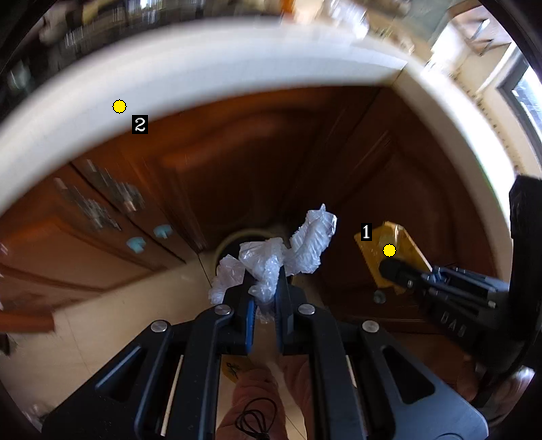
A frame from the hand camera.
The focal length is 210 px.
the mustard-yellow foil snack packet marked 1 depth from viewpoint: 18 centimetres
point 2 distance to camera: 11 centimetres
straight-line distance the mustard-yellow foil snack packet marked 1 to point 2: 26 centimetres
